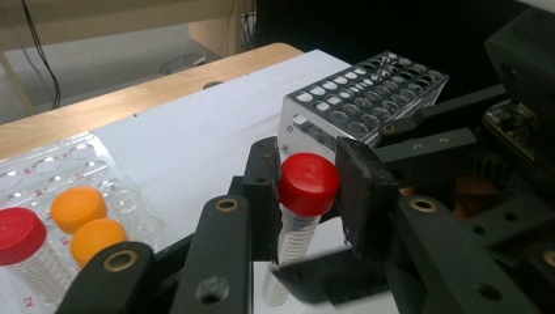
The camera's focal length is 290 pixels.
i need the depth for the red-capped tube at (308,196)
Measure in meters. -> Close to 0.092 m.
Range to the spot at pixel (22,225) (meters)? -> Roughly 0.113 m from the viewpoint.
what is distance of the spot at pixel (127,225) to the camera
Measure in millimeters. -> Somewhere near 182 mm.
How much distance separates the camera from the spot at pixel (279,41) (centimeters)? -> Estimated at 148.2 cm.
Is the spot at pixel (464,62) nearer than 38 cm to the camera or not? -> No
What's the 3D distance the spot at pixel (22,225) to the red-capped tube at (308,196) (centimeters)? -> About 11.5 cm, straight-line.
